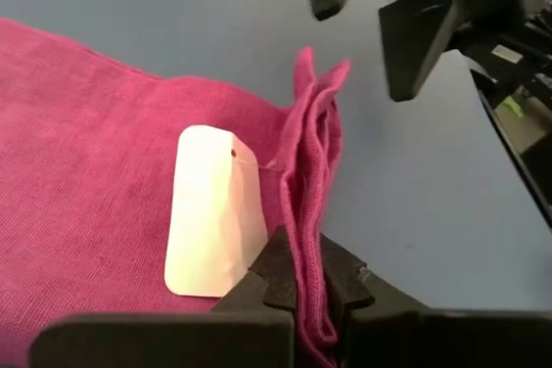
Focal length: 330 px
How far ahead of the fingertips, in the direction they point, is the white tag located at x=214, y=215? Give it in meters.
About 0.009 meters.
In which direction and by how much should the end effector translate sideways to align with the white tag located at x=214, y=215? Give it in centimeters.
Left 2.7 centimeters.
